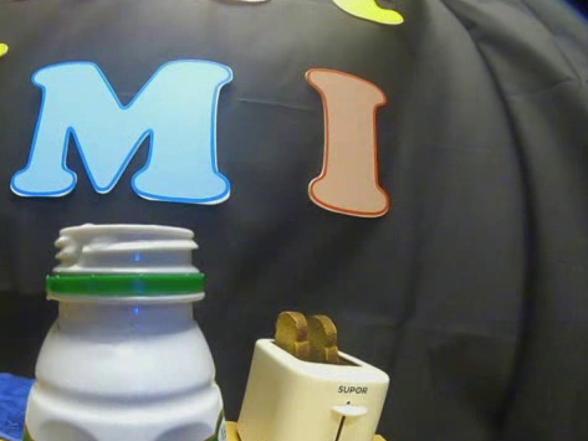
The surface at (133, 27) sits 634 millimetres from the camera.
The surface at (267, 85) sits 659 millimetres from the camera.
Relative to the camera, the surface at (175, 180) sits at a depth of 575 millimetres.
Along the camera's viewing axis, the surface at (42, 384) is 63 millimetres out.
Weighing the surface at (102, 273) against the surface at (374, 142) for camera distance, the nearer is the surface at (102, 273).
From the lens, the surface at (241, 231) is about 591 millimetres away.
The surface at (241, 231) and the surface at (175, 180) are 130 millimetres apart.
